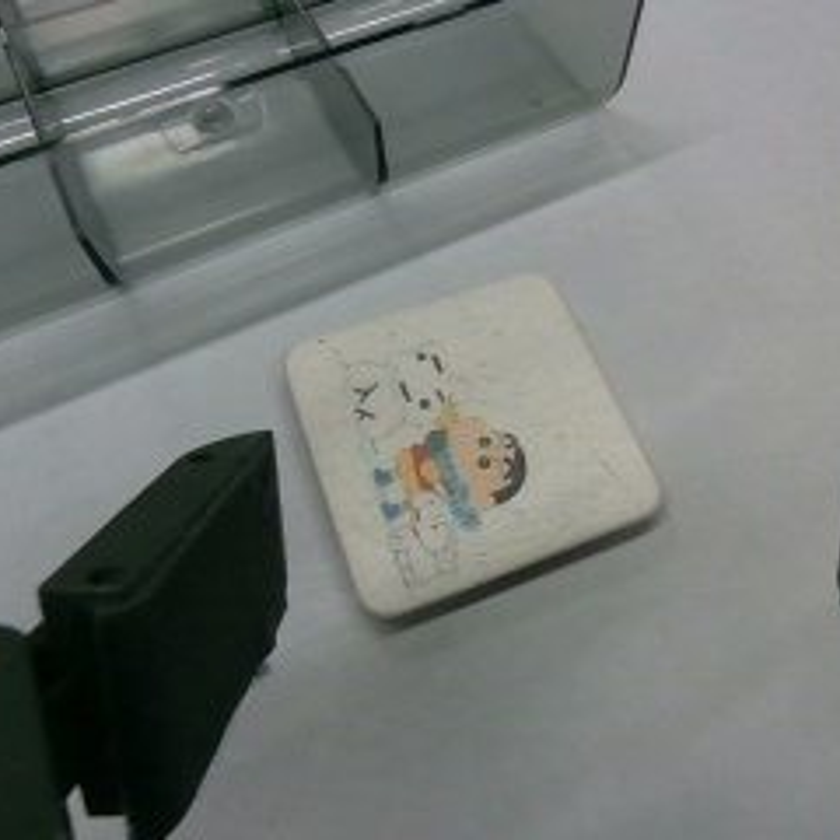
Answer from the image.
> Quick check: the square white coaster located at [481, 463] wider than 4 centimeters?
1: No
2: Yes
2
